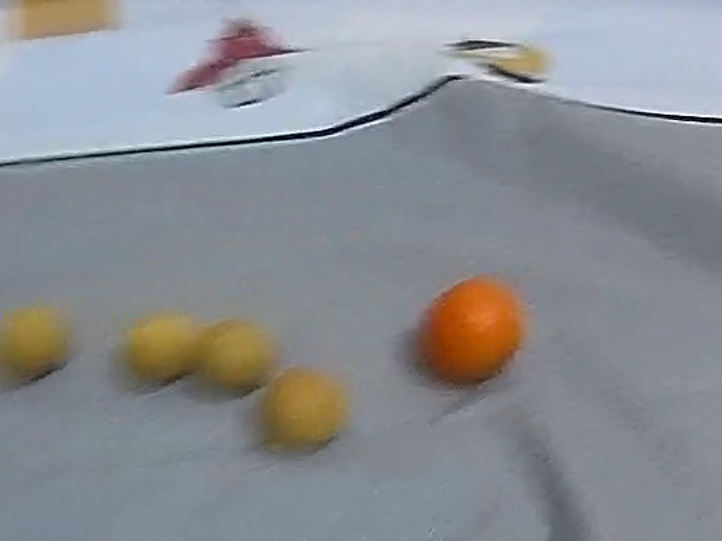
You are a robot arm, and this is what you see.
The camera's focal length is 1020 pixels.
Operator: how wide the yellow round fruit @ (304, 405) is?
Robot: 2.9 cm
